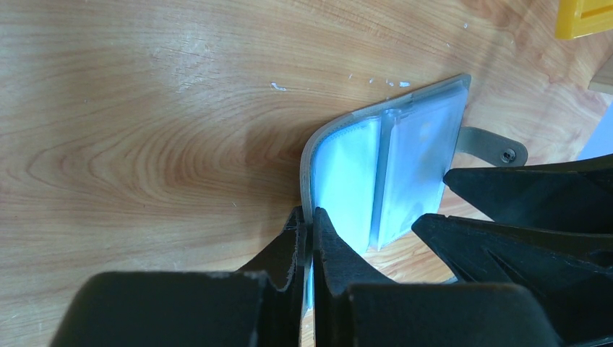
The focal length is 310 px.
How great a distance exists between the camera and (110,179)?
99mm

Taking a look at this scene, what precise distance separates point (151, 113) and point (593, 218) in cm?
22.1

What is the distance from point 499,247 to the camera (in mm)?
143

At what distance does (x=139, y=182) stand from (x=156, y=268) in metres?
0.040

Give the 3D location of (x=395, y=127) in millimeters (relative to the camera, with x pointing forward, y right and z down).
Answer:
(162, 43, -25)

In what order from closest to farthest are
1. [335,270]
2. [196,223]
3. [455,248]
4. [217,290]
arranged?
[217,290]
[335,270]
[196,223]
[455,248]

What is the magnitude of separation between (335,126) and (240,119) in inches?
1.80

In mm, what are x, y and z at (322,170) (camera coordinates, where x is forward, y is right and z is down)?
(146, 5, -3)

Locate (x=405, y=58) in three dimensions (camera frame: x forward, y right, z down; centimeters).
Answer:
(15.8, 4.7, -6.0)

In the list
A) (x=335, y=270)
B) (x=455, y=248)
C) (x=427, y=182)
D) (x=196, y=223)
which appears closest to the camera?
(x=335, y=270)

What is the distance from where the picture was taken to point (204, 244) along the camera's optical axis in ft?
0.436

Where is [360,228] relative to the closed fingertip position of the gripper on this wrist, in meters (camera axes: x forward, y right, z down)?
(0.037, 0.030, 0.013)

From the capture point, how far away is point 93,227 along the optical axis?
0.102 m

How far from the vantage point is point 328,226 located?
11.6cm

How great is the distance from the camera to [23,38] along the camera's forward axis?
7.3 cm

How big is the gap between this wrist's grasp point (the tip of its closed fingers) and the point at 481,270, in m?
0.090

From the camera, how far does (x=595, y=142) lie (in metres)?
0.571

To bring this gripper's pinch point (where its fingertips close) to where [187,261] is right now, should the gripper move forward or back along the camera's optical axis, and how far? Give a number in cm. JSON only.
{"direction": "back", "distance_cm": 1.8}

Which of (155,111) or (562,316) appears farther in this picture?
(562,316)

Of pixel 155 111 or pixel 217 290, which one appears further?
pixel 155 111

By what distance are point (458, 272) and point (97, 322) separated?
0.171 meters

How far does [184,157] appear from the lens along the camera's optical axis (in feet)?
0.363

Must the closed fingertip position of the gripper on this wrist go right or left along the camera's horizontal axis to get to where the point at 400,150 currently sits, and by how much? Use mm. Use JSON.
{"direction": "right", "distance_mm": 50}

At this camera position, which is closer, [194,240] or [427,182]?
[194,240]

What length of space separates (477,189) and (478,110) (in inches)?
2.69

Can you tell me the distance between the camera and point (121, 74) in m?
0.088

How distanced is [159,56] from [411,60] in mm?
122
